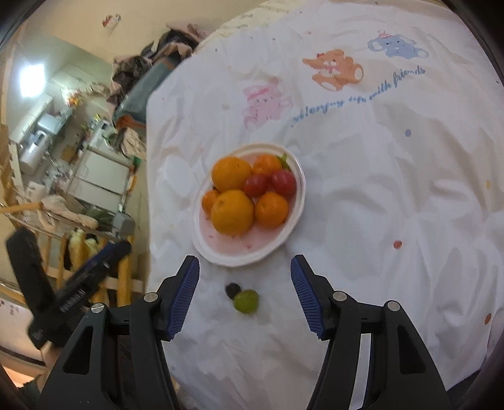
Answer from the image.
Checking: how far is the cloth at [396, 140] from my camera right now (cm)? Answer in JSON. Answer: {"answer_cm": 17.4}
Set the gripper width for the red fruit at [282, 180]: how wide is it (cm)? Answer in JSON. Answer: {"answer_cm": 3.0}
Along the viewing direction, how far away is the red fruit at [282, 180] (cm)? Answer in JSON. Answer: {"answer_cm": 23.7}
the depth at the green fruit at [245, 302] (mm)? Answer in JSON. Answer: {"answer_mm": 218}
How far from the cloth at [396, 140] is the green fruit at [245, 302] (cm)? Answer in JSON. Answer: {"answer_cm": 27.6}
